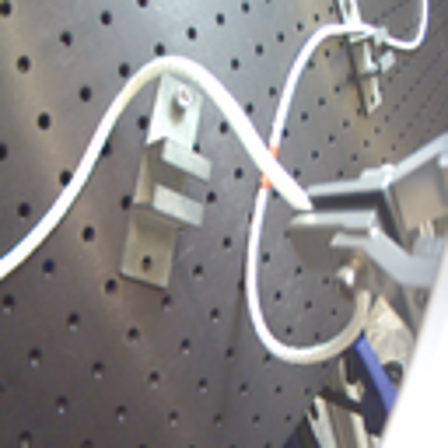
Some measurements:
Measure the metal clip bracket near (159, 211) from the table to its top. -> 1.1 in
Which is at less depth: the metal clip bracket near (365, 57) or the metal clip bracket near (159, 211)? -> the metal clip bracket near (159, 211)
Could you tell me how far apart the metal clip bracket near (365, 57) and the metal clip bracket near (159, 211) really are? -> 9.4 in
